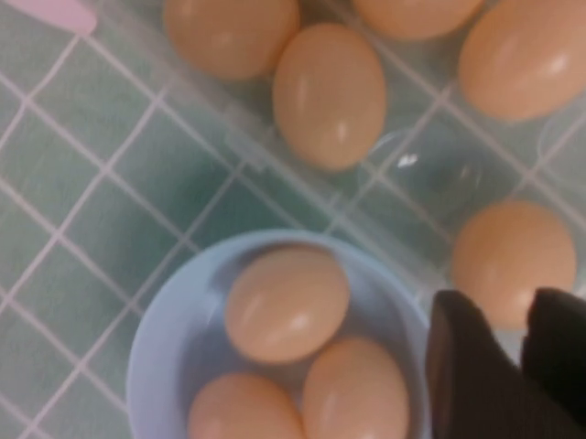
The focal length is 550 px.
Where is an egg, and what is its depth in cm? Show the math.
Position in the image: (328, 86)
Edges: (329, 24), (329, 170)
Size in pixels = 170 - 24 = 146 px
Real size ≈ 5.4 cm
Distance = focal length × real size / size in pixels = 550 × 5.4 / 146 = 20.3 cm
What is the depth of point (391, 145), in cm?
23.7
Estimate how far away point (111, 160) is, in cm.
25.5
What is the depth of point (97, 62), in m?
0.25
